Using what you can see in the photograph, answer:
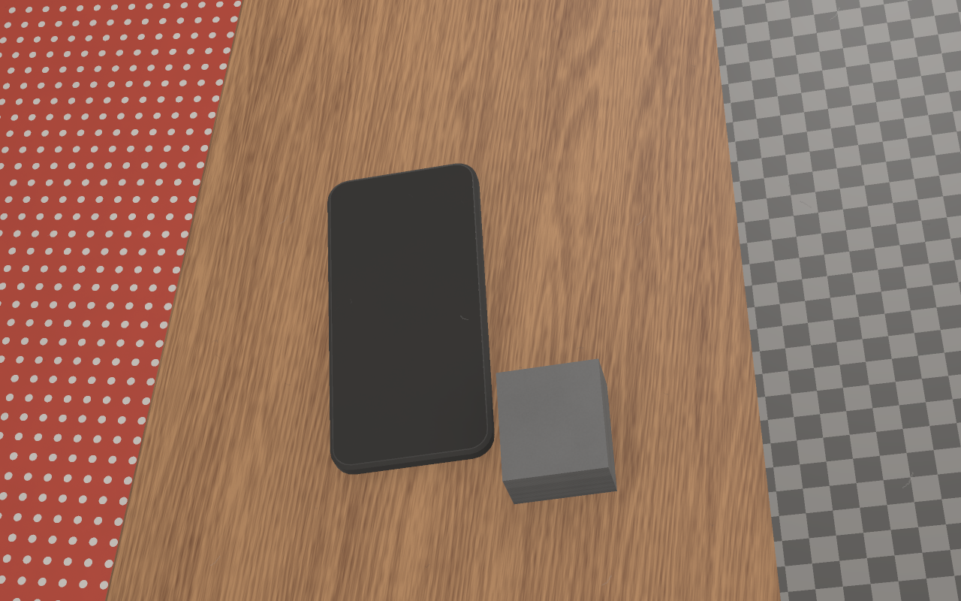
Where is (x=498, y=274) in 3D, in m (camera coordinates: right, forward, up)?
(0.008, 0.807, 0.012)

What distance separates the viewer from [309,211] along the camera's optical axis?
0.84 metres

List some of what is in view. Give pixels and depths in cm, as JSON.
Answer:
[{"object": "phone", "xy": [408, 321], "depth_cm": 79.5}]

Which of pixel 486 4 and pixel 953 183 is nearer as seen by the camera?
pixel 953 183

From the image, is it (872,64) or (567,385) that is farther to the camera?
(872,64)

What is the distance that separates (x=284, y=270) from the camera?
0.83 m

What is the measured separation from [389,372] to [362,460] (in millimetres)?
42

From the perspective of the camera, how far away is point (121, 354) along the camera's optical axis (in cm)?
157.1

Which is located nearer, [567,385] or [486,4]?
[567,385]

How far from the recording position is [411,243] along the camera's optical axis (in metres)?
0.81

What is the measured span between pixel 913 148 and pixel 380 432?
264 mm

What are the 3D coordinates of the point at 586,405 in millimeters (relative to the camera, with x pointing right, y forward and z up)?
(44, 739, -43)

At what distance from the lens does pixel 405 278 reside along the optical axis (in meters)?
0.81

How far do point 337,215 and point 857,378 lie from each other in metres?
0.25

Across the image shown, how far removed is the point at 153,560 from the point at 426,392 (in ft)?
0.45

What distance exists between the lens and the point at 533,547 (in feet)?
2.43

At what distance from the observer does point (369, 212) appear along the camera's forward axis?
2.713 feet

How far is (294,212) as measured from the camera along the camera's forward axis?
0.85 metres
